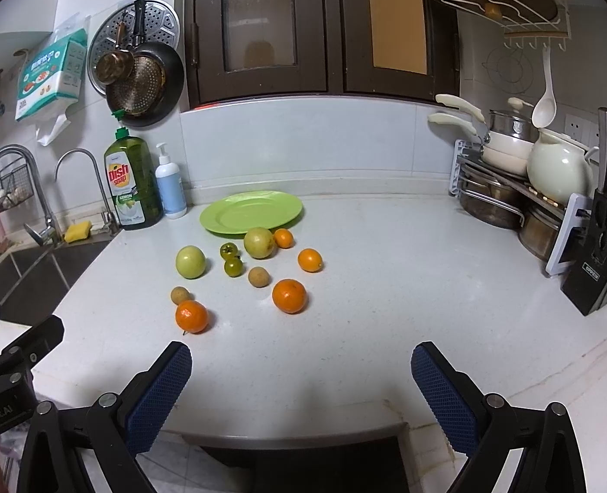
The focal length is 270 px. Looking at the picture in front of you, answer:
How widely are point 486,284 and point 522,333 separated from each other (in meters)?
0.111

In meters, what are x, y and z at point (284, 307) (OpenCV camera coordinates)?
(-0.023, 0.072, 0.311)

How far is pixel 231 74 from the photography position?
578 millimetres

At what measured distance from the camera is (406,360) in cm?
25.4

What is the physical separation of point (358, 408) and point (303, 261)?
22.5 centimetres

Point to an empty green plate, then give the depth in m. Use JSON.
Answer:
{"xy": [251, 214], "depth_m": 0.582}

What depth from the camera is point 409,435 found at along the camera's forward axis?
0.589ft

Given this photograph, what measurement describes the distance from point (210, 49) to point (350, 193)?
0.549 meters

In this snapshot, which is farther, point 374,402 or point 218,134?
point 218,134

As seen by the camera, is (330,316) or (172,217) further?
(172,217)

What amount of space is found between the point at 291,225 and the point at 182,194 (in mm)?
289

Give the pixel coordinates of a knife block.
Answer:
(601, 247)

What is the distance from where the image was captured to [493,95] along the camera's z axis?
0.522 m

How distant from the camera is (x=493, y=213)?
515 mm

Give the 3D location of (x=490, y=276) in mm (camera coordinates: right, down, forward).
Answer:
(317, 45, 370)

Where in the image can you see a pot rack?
[570,234]

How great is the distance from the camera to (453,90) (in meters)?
0.606

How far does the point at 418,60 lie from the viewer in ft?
1.901

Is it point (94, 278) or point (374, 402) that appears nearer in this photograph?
point (374, 402)

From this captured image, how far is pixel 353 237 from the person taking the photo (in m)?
0.487
